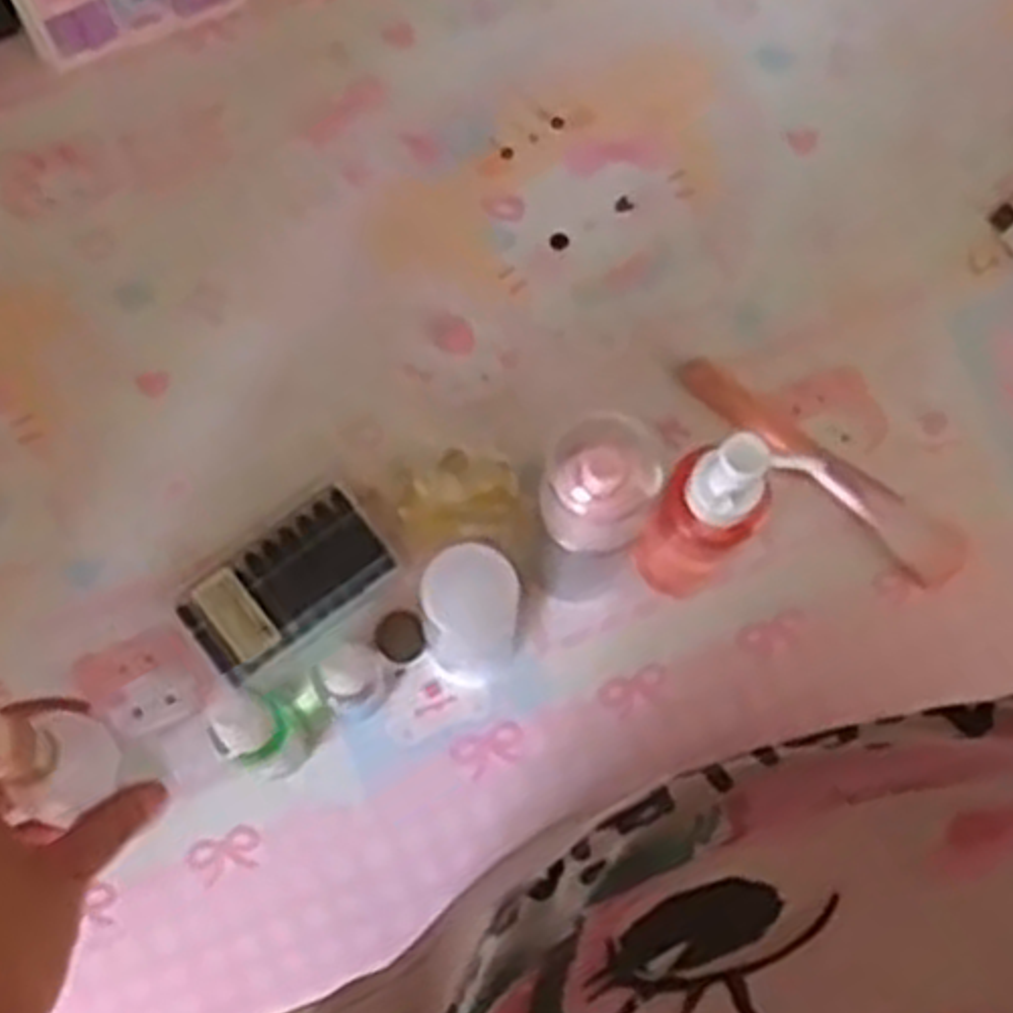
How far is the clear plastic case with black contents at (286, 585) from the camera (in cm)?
67.9
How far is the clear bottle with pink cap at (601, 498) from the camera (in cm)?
60.4
